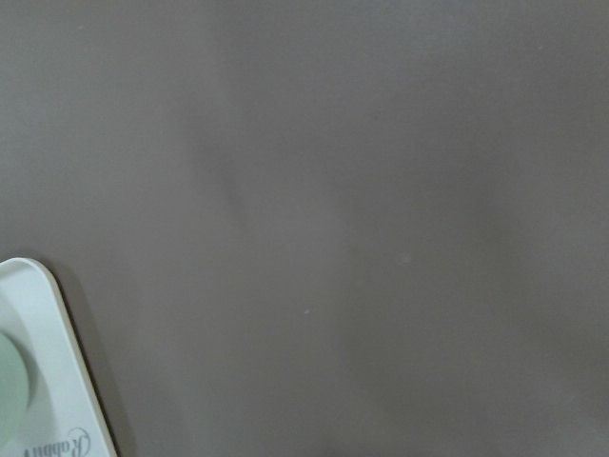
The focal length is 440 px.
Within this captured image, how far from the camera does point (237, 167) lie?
316 mm

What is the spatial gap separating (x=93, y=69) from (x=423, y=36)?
9.79 inches

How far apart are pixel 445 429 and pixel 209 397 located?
6.94 inches

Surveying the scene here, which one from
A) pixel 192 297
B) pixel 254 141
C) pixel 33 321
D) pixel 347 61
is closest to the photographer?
pixel 347 61

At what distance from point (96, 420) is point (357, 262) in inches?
10.37

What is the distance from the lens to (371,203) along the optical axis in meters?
0.290

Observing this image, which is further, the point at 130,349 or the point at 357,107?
the point at 130,349

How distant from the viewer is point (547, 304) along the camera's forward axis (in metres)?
0.266

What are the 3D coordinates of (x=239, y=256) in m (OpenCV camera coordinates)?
(-0.049, 0.022, 0.323)

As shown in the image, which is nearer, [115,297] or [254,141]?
[254,141]

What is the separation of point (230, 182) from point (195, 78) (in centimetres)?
7.9

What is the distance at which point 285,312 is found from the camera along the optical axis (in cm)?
31.8

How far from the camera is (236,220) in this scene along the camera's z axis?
0.321 metres

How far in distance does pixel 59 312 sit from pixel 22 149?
142 mm

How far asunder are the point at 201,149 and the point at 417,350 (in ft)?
0.679

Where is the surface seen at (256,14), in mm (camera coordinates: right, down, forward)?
(-33, -144, 299)

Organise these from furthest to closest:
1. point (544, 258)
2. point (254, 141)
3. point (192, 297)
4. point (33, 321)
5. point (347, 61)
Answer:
point (33, 321) → point (192, 297) → point (254, 141) → point (347, 61) → point (544, 258)

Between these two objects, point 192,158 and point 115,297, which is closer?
point 192,158

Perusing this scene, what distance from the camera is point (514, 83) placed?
0.258 metres

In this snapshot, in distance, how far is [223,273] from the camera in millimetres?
329

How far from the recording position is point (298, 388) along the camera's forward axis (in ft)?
1.055

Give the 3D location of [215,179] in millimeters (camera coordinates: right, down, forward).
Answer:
(-66, -35, 322)

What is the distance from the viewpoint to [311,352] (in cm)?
31.5
